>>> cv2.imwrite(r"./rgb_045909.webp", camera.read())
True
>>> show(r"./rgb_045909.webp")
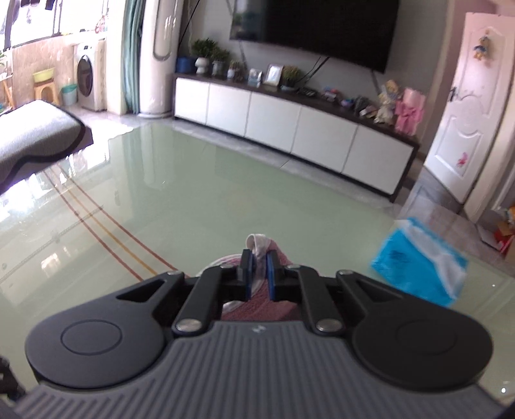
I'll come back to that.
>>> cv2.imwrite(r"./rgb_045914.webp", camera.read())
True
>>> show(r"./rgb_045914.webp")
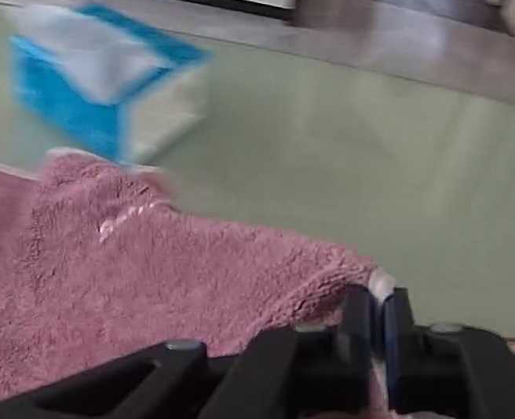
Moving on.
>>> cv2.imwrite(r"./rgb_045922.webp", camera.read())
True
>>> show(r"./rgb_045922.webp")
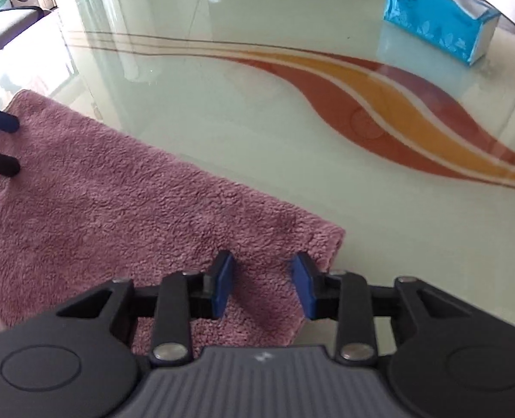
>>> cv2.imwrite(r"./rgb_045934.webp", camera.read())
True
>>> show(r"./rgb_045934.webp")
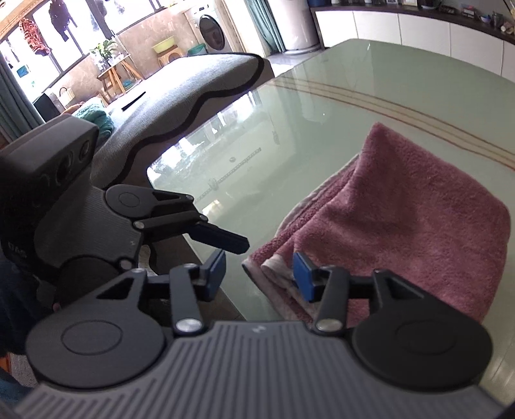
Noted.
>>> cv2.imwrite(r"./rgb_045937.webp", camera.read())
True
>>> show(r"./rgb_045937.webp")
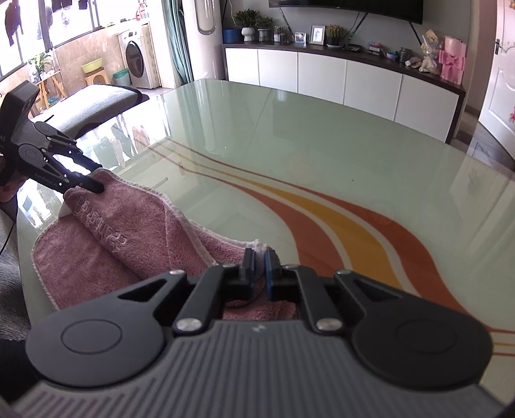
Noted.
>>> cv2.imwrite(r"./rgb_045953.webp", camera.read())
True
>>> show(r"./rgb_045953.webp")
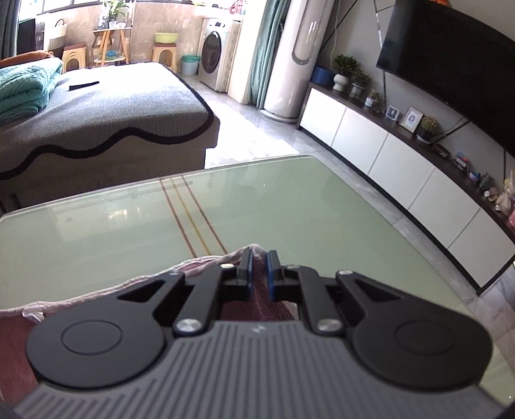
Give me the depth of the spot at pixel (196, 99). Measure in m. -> 0.797
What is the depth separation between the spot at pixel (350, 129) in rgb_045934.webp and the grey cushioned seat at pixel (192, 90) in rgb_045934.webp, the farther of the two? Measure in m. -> 0.456
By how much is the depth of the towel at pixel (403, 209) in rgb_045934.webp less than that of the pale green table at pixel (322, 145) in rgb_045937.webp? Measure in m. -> 0.176
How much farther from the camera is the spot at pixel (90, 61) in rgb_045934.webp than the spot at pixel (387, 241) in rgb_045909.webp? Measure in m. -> 1.721
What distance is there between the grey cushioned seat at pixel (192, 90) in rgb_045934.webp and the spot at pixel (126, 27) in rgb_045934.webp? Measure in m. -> 2.683
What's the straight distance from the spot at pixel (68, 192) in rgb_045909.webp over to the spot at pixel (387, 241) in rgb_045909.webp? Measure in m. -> 0.512
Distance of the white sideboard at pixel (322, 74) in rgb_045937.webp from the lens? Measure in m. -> 1.434
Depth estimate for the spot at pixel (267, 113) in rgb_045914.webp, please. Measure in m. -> 0.483
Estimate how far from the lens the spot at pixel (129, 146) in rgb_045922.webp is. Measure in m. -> 0.174
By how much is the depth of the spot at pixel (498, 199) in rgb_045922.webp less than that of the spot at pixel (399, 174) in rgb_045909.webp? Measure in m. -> 1.111
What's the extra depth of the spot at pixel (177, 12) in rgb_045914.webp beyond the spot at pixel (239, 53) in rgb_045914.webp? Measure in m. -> 1.057
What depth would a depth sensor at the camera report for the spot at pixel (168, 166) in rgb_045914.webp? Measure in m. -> 0.417
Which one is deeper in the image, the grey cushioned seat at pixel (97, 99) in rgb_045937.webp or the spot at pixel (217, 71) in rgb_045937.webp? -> spot at pixel (217, 71) in rgb_045937.webp
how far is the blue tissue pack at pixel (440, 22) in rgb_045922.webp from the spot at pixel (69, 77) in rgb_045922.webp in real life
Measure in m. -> 0.439
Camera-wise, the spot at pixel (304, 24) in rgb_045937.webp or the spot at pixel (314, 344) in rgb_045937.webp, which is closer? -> spot at pixel (314, 344) in rgb_045937.webp
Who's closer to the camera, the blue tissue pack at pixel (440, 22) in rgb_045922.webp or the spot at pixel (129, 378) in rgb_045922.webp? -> spot at pixel (129, 378) in rgb_045922.webp
